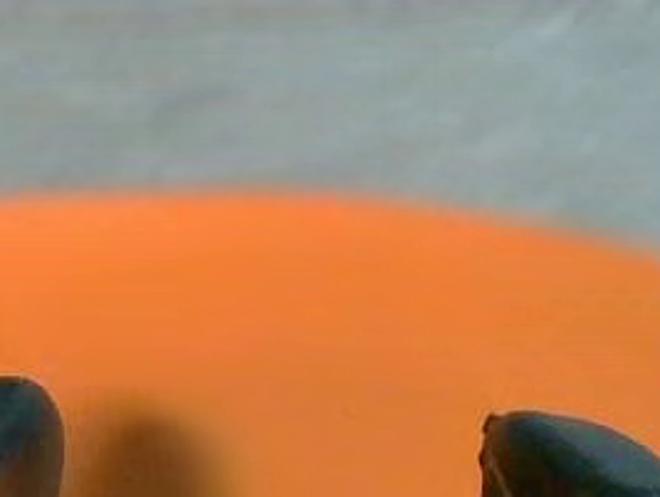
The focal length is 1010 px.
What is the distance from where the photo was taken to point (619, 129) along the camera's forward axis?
25.7 centimetres

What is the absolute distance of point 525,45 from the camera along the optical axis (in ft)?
0.926

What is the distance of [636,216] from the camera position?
233 millimetres

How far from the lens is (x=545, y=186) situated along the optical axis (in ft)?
0.782

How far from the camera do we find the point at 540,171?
0.242 meters

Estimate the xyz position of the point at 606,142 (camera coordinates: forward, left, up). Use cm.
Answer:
(25.3, -6.5, 2.4)

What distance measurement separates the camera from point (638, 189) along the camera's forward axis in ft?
0.789

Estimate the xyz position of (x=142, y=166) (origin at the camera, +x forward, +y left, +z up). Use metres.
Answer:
(0.227, 0.043, 0.018)

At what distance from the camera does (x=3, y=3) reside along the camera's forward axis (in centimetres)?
27.9

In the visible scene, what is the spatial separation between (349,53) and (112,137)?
0.073 metres

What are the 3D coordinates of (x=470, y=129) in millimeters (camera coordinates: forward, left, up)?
(252, -33, 27)

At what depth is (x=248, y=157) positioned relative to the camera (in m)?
0.235

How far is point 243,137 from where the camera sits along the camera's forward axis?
24.1 cm
